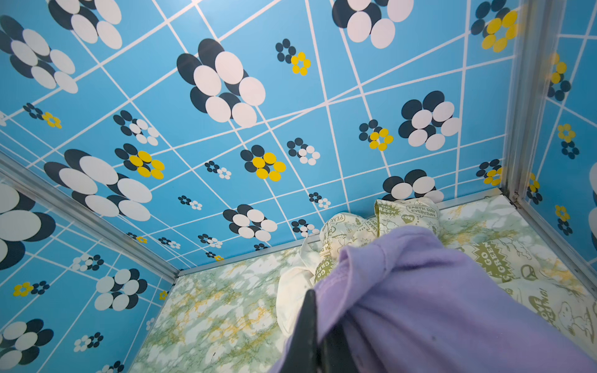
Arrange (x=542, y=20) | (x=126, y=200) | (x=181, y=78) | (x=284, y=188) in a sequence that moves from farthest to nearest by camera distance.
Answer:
(x=126, y=200) > (x=284, y=188) > (x=181, y=78) > (x=542, y=20)

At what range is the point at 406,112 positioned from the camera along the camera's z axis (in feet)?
1.467

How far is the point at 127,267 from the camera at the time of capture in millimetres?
746

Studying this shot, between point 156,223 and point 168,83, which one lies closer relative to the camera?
point 168,83

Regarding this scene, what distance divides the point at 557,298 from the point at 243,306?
0.667 m

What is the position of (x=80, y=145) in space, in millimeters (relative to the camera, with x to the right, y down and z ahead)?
(-603, -84, 534)

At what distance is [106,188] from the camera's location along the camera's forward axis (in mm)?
616

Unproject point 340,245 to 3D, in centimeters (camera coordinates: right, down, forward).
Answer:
(6.3, 14.6, 50.2)

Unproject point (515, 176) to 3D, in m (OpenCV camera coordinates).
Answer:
(0.472, -0.010, 0.491)

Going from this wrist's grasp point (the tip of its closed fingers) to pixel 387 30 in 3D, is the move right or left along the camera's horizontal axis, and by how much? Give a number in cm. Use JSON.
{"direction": "right", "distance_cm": 12.7}

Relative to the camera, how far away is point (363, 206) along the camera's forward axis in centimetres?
61.9

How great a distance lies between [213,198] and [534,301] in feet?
2.404

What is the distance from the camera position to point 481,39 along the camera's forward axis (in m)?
0.361

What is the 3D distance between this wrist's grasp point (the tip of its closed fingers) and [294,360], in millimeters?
34

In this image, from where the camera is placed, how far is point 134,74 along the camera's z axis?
0.429 meters

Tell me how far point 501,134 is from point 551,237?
23.1cm

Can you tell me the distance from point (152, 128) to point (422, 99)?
616mm

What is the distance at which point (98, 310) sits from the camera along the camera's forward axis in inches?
25.76

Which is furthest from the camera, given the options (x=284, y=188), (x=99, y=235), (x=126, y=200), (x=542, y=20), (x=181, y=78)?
(x=99, y=235)

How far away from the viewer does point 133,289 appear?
2.452 ft

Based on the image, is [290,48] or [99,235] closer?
[290,48]

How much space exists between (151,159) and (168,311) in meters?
0.508

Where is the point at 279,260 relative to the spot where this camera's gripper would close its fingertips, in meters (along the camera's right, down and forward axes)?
(-0.109, 0.188, 0.565)

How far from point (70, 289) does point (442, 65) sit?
1102 mm

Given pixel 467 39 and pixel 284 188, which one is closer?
pixel 467 39

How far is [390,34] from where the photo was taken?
14.42 inches

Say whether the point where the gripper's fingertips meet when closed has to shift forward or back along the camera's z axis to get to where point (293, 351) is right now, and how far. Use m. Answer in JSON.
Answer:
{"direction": "back", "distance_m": 0.032}
